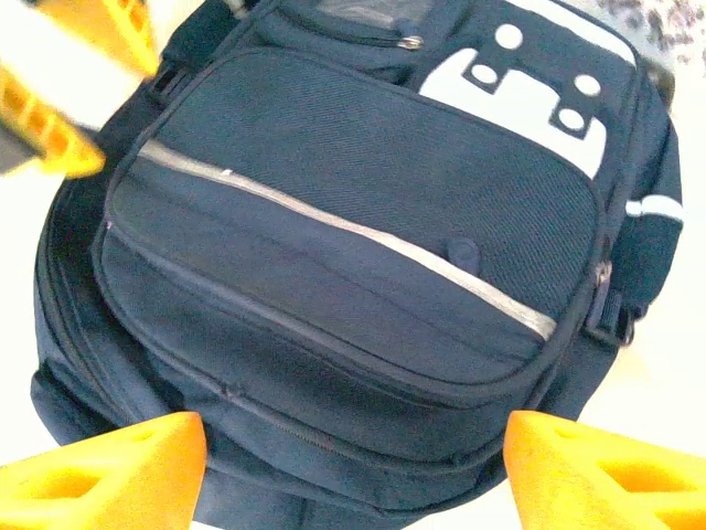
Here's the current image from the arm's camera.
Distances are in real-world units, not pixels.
point-to-point distance the spot at pixel (478,54)–the spot at pixel (200,113) ... 18 cm
point-to-point distance the spot at pixel (351,30)–the spot at pixel (62,218) ... 22 cm
point-to-point distance the spot at pixel (452,274)–the spot at pixel (263,207) ... 10 cm
the spot at pixel (252,335) camera depth ... 20 cm
farther from lens, the spot at pixel (351,30) or the spot at pixel (62,218) ... the spot at pixel (351,30)
depth at the spot at pixel (263,207) ... 22 cm
